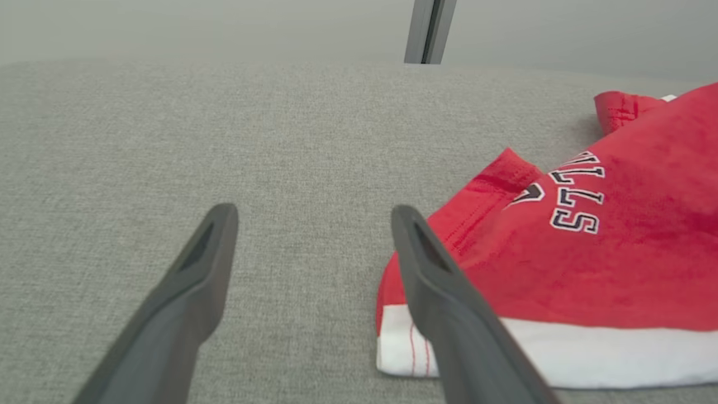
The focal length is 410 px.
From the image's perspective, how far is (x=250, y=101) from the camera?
0.306m

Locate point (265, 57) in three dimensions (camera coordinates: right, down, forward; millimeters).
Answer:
(-160, -249, 676)

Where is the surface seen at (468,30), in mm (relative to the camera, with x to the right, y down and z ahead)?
(180, -285, 673)

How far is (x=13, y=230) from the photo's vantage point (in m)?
0.189

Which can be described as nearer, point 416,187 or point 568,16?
point 416,187

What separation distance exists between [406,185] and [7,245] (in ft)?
0.685

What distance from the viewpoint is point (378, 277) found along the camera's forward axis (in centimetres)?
18.6

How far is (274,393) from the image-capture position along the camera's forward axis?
14.6cm

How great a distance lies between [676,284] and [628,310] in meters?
0.032

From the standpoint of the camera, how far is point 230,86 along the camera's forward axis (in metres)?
0.327

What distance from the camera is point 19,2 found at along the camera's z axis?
1.914 feet

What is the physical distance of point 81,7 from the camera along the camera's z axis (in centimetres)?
59.9

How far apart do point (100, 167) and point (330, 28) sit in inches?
19.85

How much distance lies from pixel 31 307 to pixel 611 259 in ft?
0.834

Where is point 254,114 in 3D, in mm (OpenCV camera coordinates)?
(-77, -65, 291)

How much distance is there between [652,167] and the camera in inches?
8.05

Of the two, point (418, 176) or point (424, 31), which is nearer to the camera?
point (418, 176)

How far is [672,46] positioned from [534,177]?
0.681 m

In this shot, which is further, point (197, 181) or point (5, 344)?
point (197, 181)

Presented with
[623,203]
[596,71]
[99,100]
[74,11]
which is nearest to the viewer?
[623,203]

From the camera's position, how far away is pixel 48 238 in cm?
18.7

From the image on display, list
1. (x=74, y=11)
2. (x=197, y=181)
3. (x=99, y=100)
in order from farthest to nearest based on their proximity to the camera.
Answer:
(x=74, y=11) > (x=99, y=100) > (x=197, y=181)

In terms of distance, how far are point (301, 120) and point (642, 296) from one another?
0.714ft
